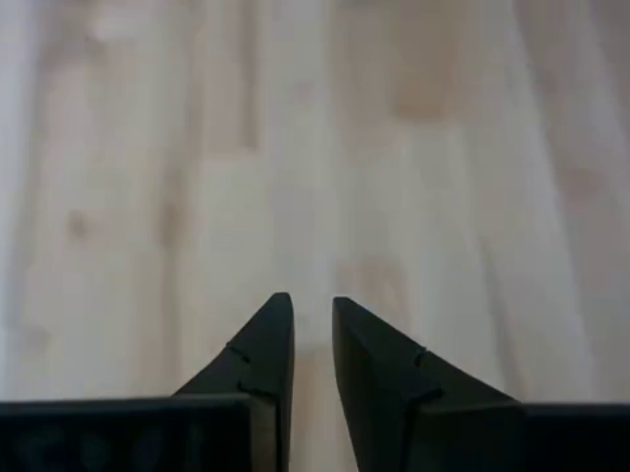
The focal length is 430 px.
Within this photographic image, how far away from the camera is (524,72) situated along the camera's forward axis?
0.29 meters

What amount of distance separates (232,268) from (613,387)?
0.22 metres

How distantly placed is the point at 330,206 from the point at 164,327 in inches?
5.05

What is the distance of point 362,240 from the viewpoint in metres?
0.26

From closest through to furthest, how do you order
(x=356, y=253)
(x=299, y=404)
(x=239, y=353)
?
(x=239, y=353), (x=299, y=404), (x=356, y=253)

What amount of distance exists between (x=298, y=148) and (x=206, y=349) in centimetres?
14.1

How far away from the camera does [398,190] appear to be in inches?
10.65

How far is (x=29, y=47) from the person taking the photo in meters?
0.32

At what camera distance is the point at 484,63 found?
0.951 feet

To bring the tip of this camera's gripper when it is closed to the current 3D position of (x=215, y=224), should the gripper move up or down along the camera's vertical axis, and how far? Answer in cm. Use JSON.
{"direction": "up", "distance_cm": 2.7}

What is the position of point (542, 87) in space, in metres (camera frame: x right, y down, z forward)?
(0.143, -0.094, 0.282)

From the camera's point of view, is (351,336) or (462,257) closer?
(351,336)

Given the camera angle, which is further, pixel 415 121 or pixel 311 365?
pixel 415 121

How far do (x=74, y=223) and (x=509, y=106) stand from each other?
0.30 metres

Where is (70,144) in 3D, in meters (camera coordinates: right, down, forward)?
(-0.180, -0.067, 0.297)

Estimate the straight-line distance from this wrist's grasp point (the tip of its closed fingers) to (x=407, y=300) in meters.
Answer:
0.15

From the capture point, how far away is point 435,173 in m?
0.27

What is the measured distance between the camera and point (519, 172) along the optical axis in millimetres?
268

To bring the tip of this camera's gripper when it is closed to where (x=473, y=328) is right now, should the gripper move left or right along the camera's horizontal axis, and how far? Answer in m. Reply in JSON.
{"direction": "right", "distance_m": 0.088}

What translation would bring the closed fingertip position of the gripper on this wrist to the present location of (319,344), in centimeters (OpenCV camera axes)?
(0.2, 4.3, 13.9)

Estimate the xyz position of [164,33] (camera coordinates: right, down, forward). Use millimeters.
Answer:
(-116, -156, 316)

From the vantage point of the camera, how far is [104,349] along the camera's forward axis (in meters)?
0.26

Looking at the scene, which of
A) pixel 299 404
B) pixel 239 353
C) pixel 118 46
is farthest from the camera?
pixel 118 46

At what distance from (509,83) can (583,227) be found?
102mm

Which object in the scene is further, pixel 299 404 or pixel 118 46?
pixel 118 46

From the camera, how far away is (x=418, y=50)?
29.6 cm

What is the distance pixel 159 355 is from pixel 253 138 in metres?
0.15
